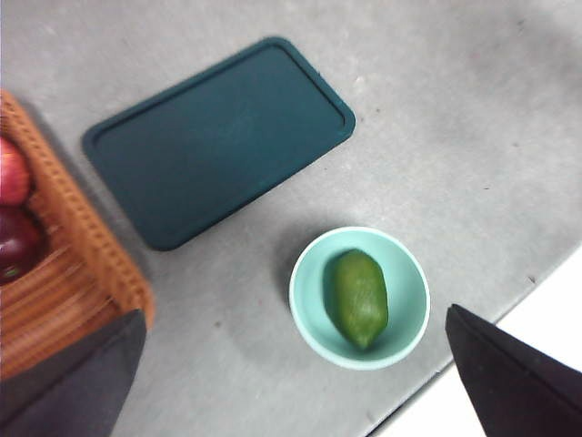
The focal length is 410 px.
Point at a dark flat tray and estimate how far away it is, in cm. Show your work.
Location: (219, 137)
Endpoints: (116, 199), (318, 74)
Size in pixels = √((318 - 116)² + (199 - 74)²) = 238 px
Actual size ≈ 26.6 cm
Distance = focal length × actual size / size in pixels = 410 × 26.6 / 238 = 45.8 cm
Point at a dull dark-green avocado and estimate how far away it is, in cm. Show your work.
Location: (356, 297)
Endpoints: (358, 249), (362, 348)
Size in pixels = √((362 - 358)² + (348 - 249)²) = 99 px
Actual size ≈ 8.7 cm
Distance = focal length × actual size / size in pixels = 410 × 8.7 / 99 = 36.0 cm
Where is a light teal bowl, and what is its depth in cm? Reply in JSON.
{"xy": [308, 314], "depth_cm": 37.7}
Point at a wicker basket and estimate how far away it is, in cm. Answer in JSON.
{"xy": [83, 247], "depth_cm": 36.1}
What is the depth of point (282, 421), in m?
0.357
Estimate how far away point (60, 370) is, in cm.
8.7
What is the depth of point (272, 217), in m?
0.427
